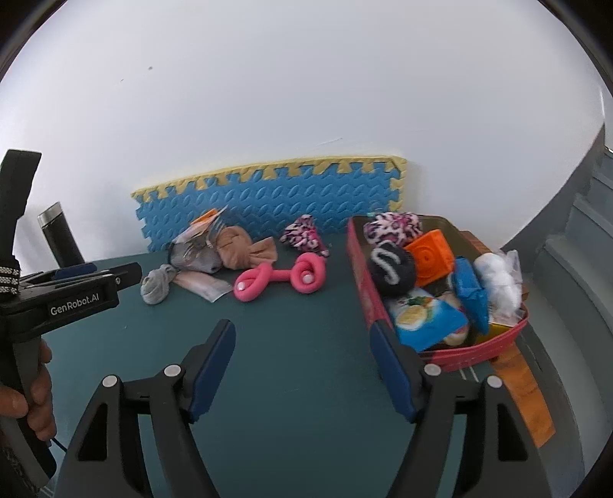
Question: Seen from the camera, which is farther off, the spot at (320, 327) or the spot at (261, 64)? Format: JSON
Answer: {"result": "spot at (261, 64)"}

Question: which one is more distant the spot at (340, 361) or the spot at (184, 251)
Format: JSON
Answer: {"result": "spot at (184, 251)"}

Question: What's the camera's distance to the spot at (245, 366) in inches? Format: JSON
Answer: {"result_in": 8.5}

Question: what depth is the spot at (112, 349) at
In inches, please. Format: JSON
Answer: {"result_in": 8.9}

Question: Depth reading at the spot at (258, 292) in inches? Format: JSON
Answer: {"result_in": 11.2}

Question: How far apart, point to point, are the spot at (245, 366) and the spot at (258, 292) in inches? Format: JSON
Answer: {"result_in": 3.8}

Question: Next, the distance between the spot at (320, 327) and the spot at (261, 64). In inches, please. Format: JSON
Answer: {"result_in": 17.4}

